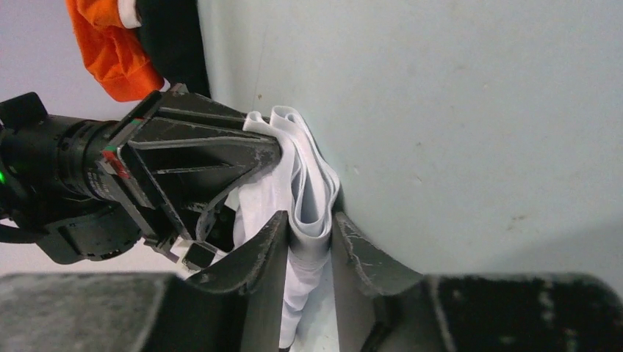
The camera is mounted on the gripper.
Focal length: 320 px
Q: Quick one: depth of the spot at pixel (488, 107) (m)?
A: 0.074
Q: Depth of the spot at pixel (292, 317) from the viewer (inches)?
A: 8.5
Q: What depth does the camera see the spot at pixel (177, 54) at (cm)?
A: 31.2
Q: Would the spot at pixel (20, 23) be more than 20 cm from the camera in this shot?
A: yes
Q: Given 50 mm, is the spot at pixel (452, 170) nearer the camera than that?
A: no
